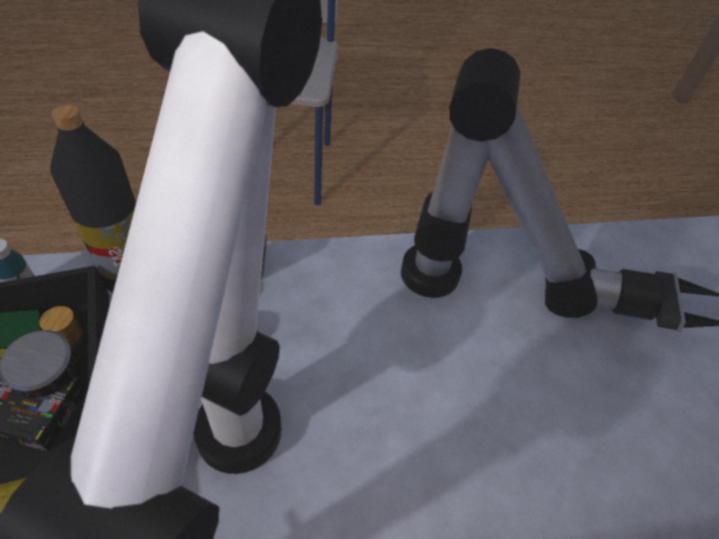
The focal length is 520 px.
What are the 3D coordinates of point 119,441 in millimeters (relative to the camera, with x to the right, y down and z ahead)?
(-135, 97, 295)

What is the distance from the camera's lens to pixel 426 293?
2.875 feet

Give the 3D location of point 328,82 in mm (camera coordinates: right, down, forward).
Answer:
(-102, -620, 1735)

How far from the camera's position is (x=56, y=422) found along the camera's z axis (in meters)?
0.679

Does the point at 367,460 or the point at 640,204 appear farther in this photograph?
the point at 640,204

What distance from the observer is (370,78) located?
104.33 inches

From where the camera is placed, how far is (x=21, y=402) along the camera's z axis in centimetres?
67.8

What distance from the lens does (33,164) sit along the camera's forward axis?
2048 millimetres

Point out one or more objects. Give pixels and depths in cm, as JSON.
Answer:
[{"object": "can", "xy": [38, 364], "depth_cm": 67.3}, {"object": "bottle", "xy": [93, 191], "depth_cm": 68.1}, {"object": "cylinder", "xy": [62, 323], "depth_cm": 75.1}]

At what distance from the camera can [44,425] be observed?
0.661 meters

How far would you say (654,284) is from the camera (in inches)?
31.44

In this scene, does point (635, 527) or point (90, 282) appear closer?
point (635, 527)

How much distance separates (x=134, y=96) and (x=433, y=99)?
1.403 meters

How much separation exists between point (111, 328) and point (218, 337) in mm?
193

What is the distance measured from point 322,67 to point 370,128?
604 mm

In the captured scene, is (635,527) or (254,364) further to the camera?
(635,527)

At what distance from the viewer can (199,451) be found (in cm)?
67.3

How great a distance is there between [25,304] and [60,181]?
0.236 metres
